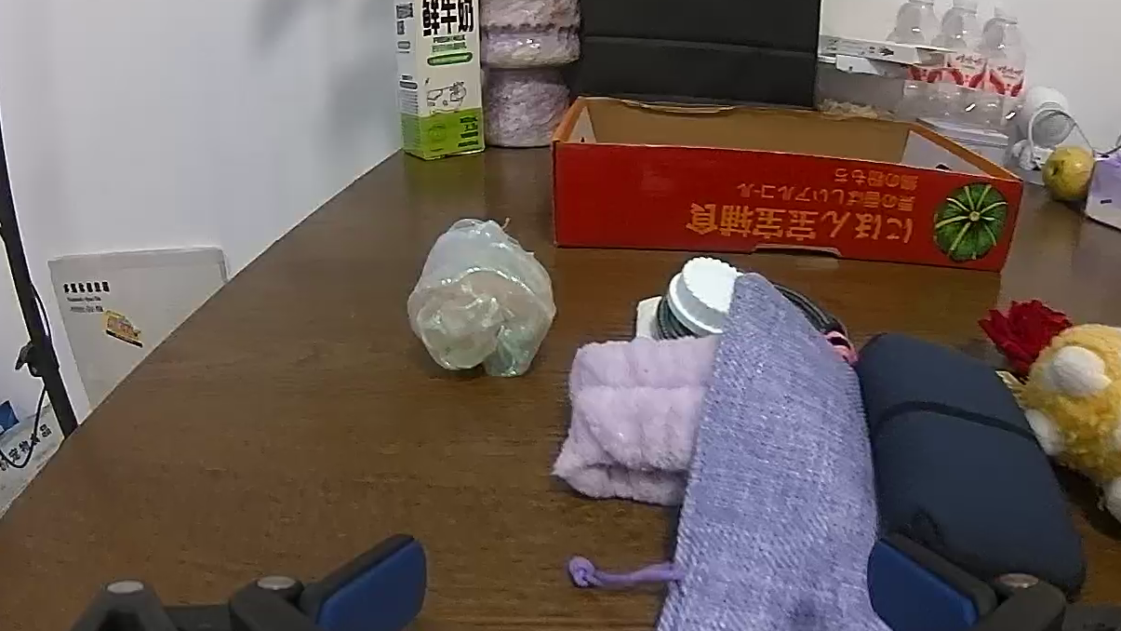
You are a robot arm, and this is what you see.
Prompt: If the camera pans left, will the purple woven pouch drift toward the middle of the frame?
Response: no

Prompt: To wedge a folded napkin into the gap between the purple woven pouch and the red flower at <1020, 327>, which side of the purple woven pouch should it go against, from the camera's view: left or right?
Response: right

